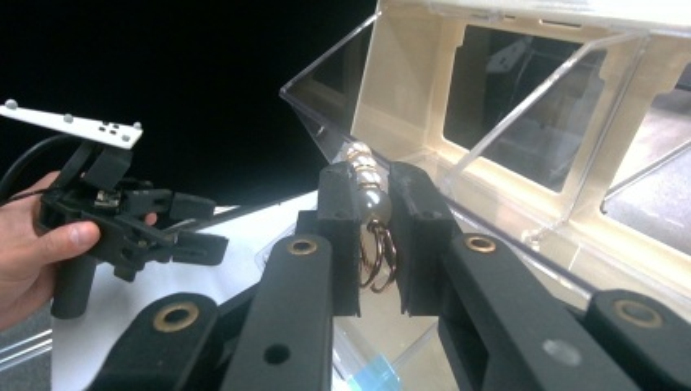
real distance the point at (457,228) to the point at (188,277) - 34.3 cm
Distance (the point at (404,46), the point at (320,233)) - 21.2 cm
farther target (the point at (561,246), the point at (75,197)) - the point at (75,197)
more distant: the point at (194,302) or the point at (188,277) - the point at (188,277)
